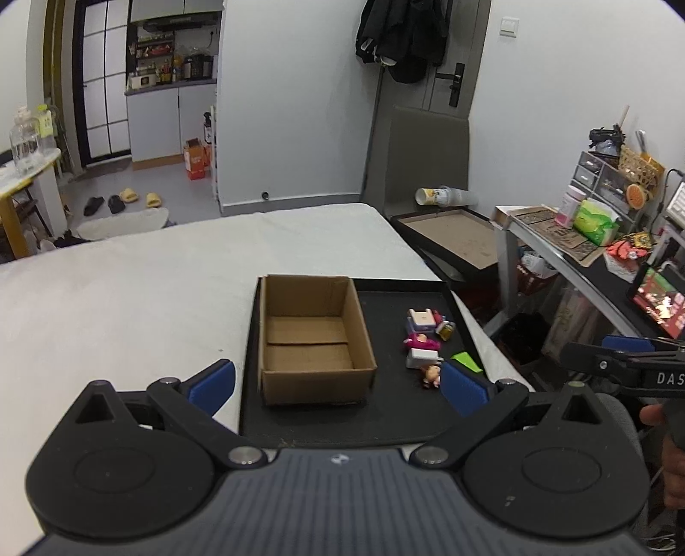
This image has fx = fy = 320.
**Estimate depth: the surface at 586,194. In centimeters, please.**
The estimated depth of the surface at 586,194 from the camera is 62.9 cm.

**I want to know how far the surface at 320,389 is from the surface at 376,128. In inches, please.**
Measured point to point, the surface at 320,389 and the surface at 376,128 are 70.8 in apart.

